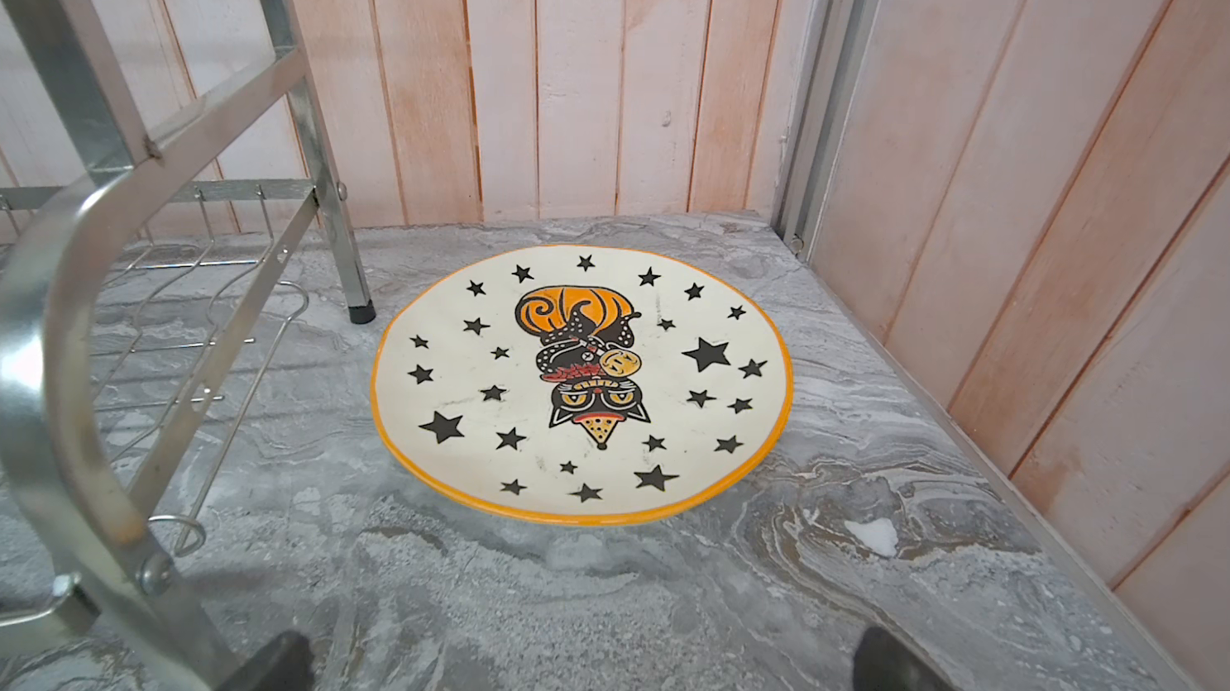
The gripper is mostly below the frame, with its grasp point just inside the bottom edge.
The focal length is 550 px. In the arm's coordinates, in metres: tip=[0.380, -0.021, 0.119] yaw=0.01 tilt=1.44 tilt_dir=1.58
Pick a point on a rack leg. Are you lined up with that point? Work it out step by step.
Rack leg: pixel (81, 409)
Going straight down, the gripper lands: below the picture
Error right in the picture ≈ -0.117 m
Error up in the picture ≈ 0.046 m
Picture right, in the arm's axes = (cos(yaw), sin(yaw)) = (cos(0.01), sin(0.01)) = (1.000, 0.010)
Picture up, in the arm's axes = (-sin(yaw), cos(yaw)) = (-0.010, 1.000)
Move = error right × picture right + error up × picture up = -0.117 × (1.000, 0.010) + 0.046 × (-0.010, 1.000) = (-0.117, 0.045) m
New position = tip + move = (0.380, -0.021) + (-0.117, 0.045) = (0.263, 0.024) m
Length of the move = √((-0.117)² + 0.045²) = 0.125 m
Lined up (within 0.02 m)? 0.125 ≥ 0.02, so no
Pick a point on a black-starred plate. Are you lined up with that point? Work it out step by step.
Black-starred plate: pixel (581, 380)
Going straight down, the gripper lands: below the picture
Error right in the picture ≈ -0.006 m
Error up in the picture ≈ 0.196 m
Picture right, in the arm's axes = (cos(yaw), sin(yaw)) = (cos(0.01), sin(0.01)) = (1.000, 0.010)
Picture up, in the arm's axes = (-sin(yaw), cos(yaw)) = (-0.010, 1.000)
Move = error right × picture right + error up × picture up = -0.006 × (1.000, 0.010) + 0.196 × (-0.010, 1.000) = (-0.008, 0.196) m
New position = tip + move = (0.380, -0.021) + (-0.008, 0.196) = (0.372, 0.175) m
Length of the move = √((-0.008)² + 0.196²) = 0.196 m
Lined up (within 0.02 m)? 0.196 ≥ 0.02, so no
